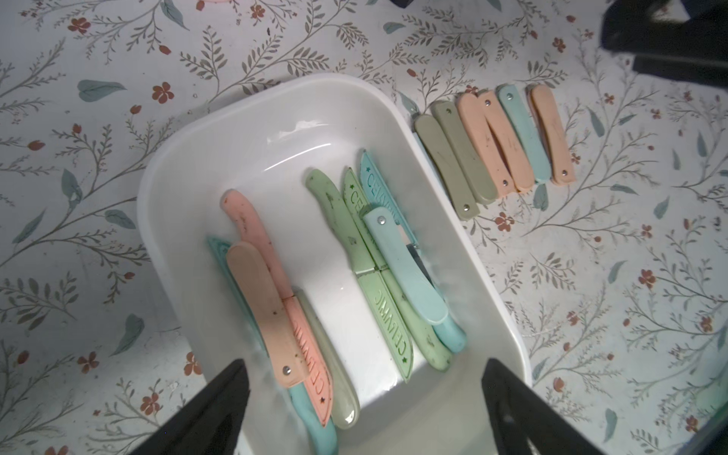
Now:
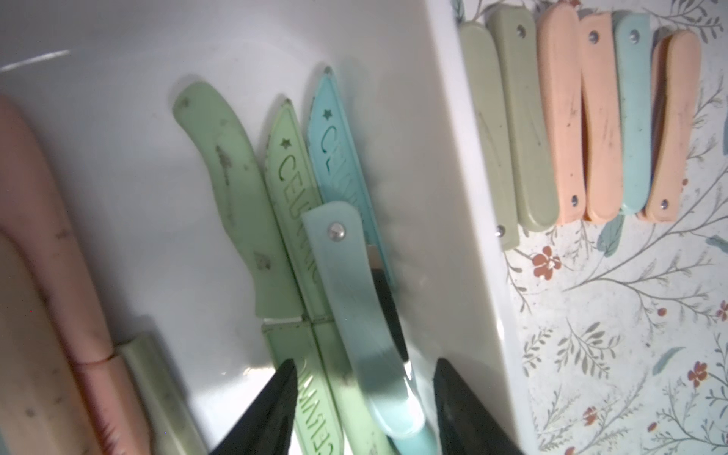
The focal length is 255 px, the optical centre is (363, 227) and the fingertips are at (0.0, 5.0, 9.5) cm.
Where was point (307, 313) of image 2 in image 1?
[376, 265]
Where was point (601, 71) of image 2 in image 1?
[497, 117]
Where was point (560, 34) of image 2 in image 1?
[468, 106]
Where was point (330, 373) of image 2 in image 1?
[395, 298]
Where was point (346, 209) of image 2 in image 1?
[383, 209]
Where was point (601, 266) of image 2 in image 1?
[541, 217]
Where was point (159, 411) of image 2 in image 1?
[315, 324]
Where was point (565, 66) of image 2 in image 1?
[476, 120]
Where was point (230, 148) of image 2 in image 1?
[331, 192]
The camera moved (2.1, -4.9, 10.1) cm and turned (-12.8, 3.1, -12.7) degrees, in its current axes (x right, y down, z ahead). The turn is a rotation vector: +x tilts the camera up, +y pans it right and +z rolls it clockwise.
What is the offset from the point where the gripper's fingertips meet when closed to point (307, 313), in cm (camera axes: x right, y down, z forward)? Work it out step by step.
Same point in image 1: (376, 265)
Lens distortion: small
With the camera's turn undone = (376, 265) rotated by (12.8, -3.1, 12.7) degrees = (360, 209)
Parallax in y = 209 - 313 = -104 px
Pixels from centre = 209 - 227 = -18 px
Depth = (focal length * move down - pixels from centre * move ahead) / parallax = (255 * (-4.9) - (-18) * 10.1) / (-104) = (-1249.5 - (-181.8)) / (-104) = -1067.7 / (-104) = 10.3 cm
Right of the camera: about -2.3 cm
Down from the camera: about 3.2 cm
From the fingertips = (right, down, depth) - fingertips = (-2.3, 3.2, 10.3) - (0.0, 5.0, 9.5) = (-2.3, -1.8, 0.8) cm
Between the fingers? no
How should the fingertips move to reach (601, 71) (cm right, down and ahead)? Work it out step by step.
Same point in image 1: (497, 117)
Lens distortion: small
With the camera's turn undone = (497, 117) rotated by (12.8, -3.1, 12.7) degrees = (523, 82)
Parallax in x = 523 - 601 = -78 px
Pixels from centre = 523 - 363 = 160 px
Depth = (focal length * move right - pixels from centre * move ahead) / parallax = (255 * 2.1 - 160 * 10.1) / (-78) = (535.5 - 1616) / (-78) = -1080.5 / (-78) = 13.9 cm
Right of the camera: about 13.0 cm
Down from the camera: about -8.0 cm
From the fingertips = (right, down, depth) - fingertips = (13.0, -8.0, 13.9) - (0.0, 5.0, 9.5) = (13.0, -13.0, 4.4) cm
Between the fingers? no
